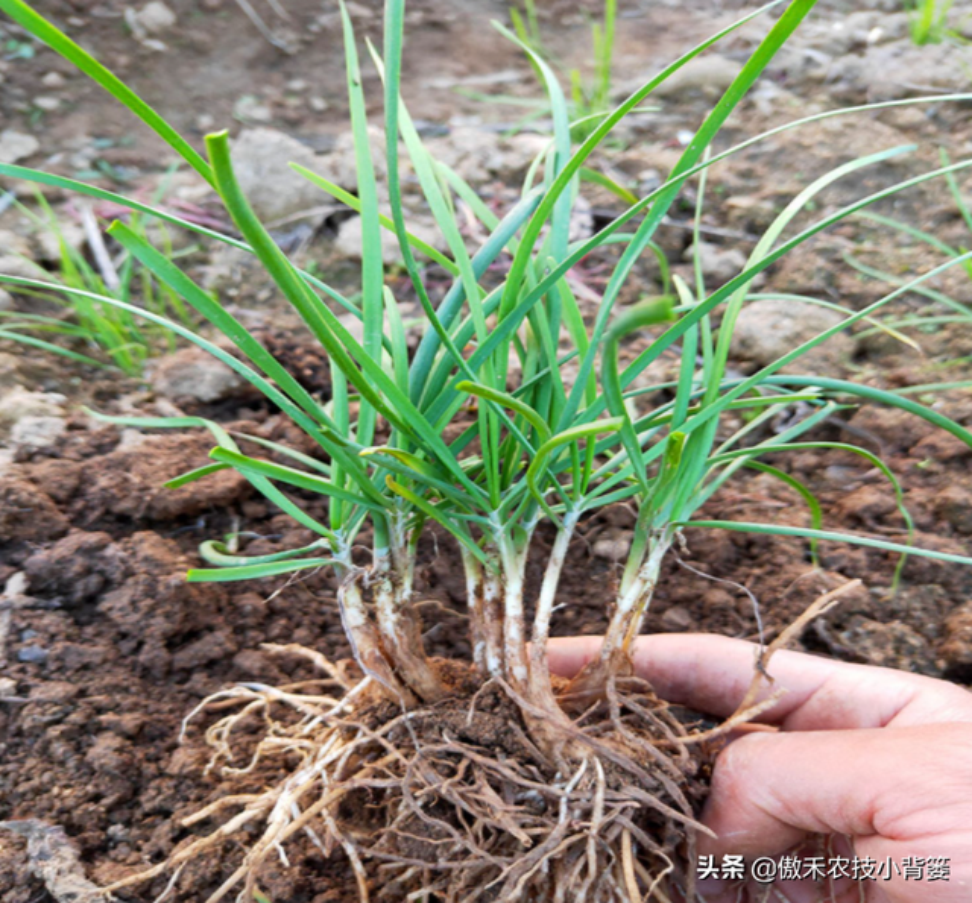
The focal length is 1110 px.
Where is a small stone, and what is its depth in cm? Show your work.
Position in the image: (790, 333)
Opposite edges: (735, 325), (854, 345)
Size in the image = √((854 - 735)² + (345 - 325)²) = 121 px
Physical size ≈ 7.5 cm
Depth = focal length × physical size / size in the image = 1110 × 7.5 / 121 = 68.8 cm
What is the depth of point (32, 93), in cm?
90.2
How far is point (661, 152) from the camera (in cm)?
86.2
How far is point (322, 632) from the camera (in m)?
0.58
